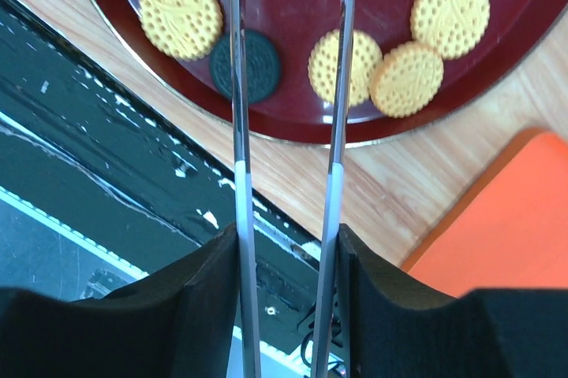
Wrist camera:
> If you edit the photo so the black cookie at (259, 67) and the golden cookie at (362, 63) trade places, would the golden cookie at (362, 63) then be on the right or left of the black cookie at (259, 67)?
left
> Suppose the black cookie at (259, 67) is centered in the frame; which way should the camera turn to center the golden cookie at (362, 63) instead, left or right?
right
